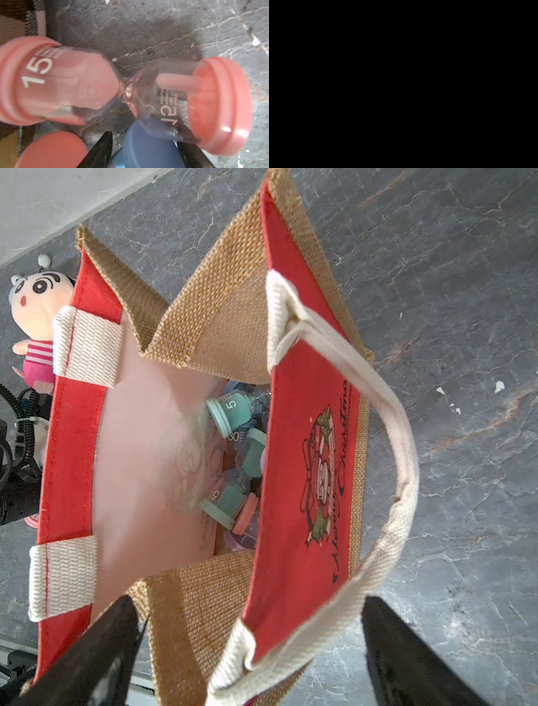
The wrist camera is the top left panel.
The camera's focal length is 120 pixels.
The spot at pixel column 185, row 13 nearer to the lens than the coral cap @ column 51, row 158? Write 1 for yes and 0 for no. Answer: 1
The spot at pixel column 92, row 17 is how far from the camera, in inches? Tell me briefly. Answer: Along the camera's viewing axis, the spot at pixel column 92, row 17 is 3.0 inches out.
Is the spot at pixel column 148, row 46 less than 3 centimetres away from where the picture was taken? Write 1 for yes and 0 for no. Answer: 0
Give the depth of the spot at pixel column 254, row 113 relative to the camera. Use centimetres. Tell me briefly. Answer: The distance between the lens and the spot at pixel column 254, row 113 is 8.0 centimetres.
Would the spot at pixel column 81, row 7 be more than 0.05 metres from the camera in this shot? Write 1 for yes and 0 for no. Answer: 1
